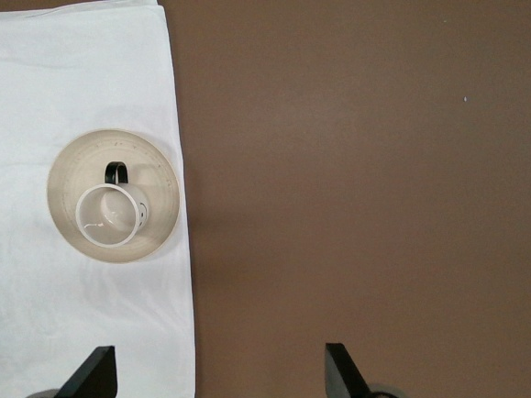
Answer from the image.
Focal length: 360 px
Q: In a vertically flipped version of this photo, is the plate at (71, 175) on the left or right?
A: left
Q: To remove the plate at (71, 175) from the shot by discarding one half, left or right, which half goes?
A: left
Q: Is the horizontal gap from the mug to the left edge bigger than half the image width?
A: no
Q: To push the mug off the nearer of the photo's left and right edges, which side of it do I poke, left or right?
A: right
